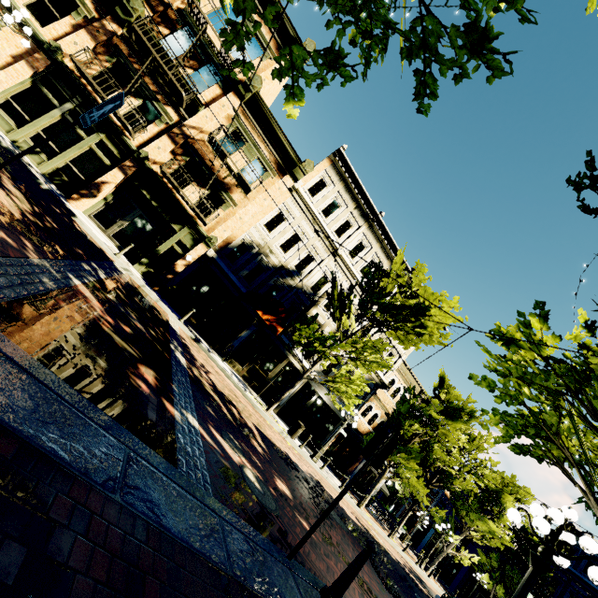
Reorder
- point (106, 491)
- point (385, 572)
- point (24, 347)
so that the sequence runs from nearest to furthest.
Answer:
point (106, 491), point (24, 347), point (385, 572)

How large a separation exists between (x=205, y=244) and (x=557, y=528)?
52.8ft

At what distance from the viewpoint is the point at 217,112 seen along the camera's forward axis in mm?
15789

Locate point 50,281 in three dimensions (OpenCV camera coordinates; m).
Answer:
(-3.88, -0.27, 4.68)

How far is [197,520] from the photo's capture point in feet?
8.92

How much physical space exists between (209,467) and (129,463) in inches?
80.9

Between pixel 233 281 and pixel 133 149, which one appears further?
pixel 233 281

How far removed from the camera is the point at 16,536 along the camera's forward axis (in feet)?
4.66

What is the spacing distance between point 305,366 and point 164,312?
9970 millimetres

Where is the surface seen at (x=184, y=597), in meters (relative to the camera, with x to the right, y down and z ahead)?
(-0.76, 1.98, 1.98)

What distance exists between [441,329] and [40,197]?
55.4 feet

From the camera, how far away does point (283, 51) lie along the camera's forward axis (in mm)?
2482

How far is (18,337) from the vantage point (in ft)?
9.34

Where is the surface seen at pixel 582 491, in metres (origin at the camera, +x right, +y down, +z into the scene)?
(6.22, 4.21, 6.56)

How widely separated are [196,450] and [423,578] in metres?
23.7

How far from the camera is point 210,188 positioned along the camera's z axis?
16.2 metres

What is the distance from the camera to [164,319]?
11.9 m

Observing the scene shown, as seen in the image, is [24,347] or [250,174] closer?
[24,347]

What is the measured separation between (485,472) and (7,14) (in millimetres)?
33586

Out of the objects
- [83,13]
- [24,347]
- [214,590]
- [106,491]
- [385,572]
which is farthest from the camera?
[83,13]

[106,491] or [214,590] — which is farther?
[214,590]

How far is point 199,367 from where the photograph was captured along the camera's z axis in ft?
32.8

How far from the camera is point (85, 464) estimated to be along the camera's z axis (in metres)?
2.10
